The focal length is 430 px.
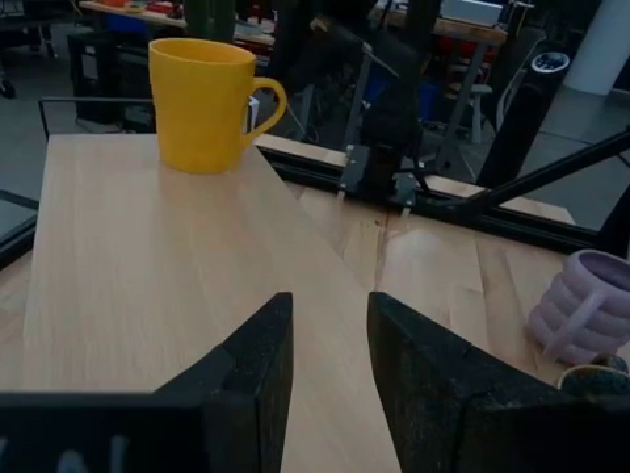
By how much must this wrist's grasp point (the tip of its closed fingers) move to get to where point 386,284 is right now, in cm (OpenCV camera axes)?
(8.2, 3.9, 42.1)

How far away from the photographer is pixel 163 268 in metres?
0.25

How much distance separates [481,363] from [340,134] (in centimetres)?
332.1

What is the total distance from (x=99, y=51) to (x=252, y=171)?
3073 mm

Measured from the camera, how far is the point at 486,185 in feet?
5.90

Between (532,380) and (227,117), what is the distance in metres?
0.33

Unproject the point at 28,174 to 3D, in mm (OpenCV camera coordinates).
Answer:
(-1540, -335, 2201)

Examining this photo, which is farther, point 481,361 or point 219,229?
point 219,229

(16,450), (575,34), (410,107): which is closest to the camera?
(16,450)

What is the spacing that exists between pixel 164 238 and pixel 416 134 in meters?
0.47

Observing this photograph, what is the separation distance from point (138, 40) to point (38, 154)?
112.4cm

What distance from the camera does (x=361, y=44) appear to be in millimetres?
364

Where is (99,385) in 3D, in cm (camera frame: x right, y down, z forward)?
(-9.4, 6.5, 18.0)

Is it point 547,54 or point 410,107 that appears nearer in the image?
point 410,107

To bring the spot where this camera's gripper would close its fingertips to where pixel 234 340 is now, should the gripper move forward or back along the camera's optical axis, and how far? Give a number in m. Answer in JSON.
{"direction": "back", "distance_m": 0.033}

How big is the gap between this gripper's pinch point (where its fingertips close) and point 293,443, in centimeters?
9.6

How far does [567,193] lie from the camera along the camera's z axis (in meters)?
2.99

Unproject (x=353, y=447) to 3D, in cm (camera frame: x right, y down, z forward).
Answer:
(1.6, 9.0, 18.2)

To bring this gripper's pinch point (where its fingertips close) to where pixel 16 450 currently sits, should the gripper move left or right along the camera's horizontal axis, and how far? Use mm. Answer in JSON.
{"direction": "left", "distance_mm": 30}

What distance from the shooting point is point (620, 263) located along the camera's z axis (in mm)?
466

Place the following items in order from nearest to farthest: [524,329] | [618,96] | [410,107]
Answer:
1. [524,329]
2. [410,107]
3. [618,96]

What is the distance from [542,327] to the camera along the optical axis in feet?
1.56

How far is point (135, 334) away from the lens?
0.683 ft

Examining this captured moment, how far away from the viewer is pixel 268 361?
0.223ft

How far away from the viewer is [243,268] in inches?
10.66

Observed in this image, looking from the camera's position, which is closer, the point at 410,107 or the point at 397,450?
the point at 397,450

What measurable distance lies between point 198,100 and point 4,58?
4503 mm
